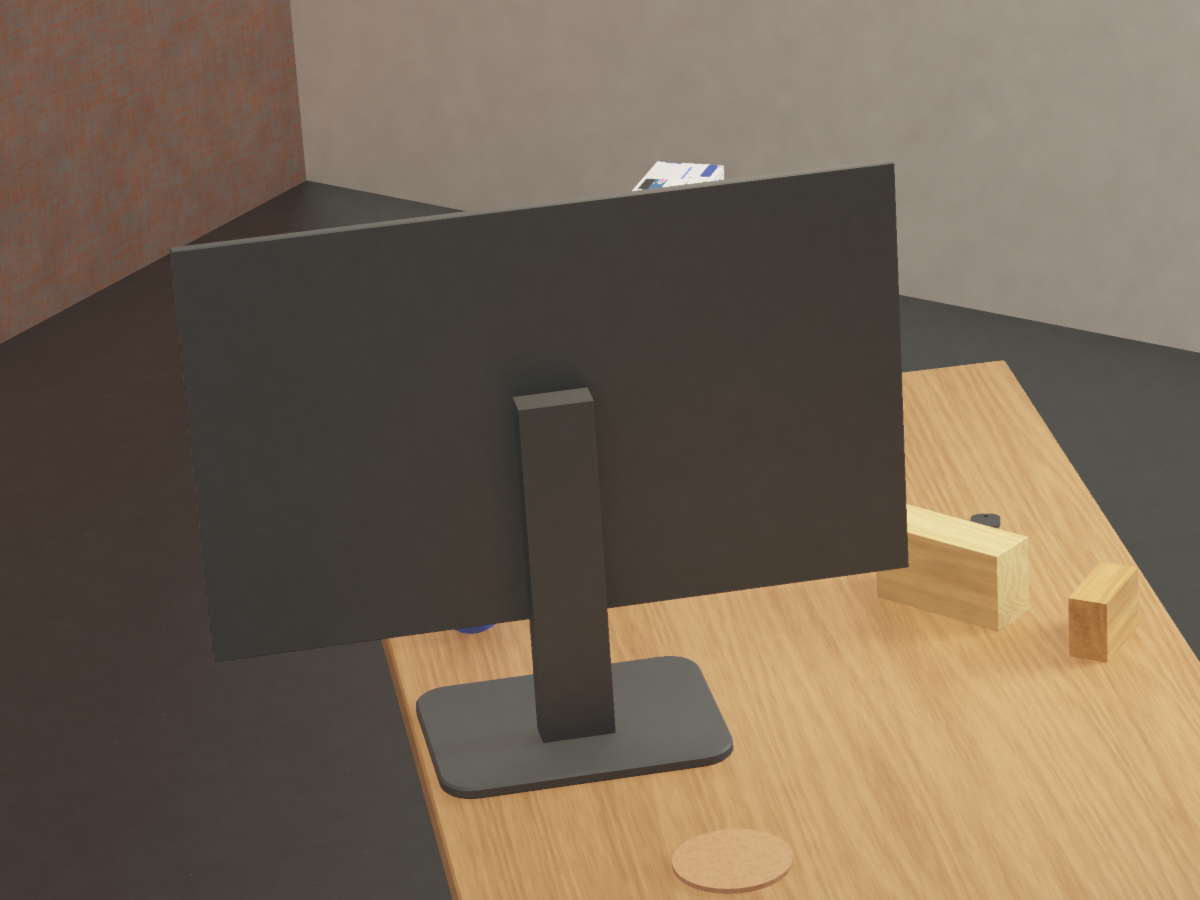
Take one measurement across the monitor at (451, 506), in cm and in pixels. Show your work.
Real span ~ 52.3 cm
Opposite edges: (200, 538), (904, 451)
Apparent span = sqrt((904 - 200)**2 + (538 - 451)**2) = 709 px
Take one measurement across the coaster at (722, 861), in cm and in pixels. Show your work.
Real span ~ 8.5 cm
Opposite edges: (672, 861), (792, 861)
Apparent span = 792 - 672 = 120 px
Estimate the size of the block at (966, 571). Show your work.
Real span ~ 9.7 cm
Opposite edges: (908, 555), (1028, 588)
Apparent span = sqrt((1028 - 908)**2 + (588 - 555)**2) = 124 px
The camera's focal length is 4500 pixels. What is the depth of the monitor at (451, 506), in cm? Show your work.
Depth = focal length * real span / apparent span = 4500 * 52.3 / 709 = 331.9 cm
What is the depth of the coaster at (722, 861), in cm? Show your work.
Depth = focal length * real span / apparent span = 4500 * 8.5 / 120 = 318.8 cm
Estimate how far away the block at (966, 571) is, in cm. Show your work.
Depth = focal length * real span / apparent span = 4500 * 9.7 / 124 = 352.0 cm
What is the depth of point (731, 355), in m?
3.271
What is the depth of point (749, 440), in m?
3.301
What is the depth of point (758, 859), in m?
3.172
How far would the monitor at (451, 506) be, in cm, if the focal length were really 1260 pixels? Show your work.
Depth = focal length * real span / apparent span = 1260 * 52.3 / 709 = 92.9 cm
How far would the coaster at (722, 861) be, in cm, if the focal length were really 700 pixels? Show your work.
Depth = focal length * real span / apparent span = 700 * 8.5 / 120 = 49.6 cm
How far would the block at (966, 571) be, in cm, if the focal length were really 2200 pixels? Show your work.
Depth = focal length * real span / apparent span = 2200 * 9.7 / 124 = 172.1 cm
